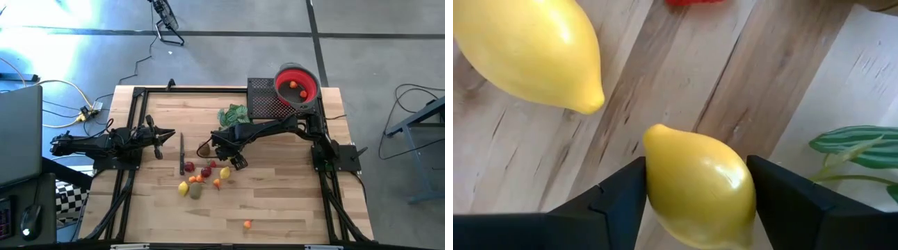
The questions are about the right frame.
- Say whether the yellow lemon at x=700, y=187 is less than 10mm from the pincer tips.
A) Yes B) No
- B
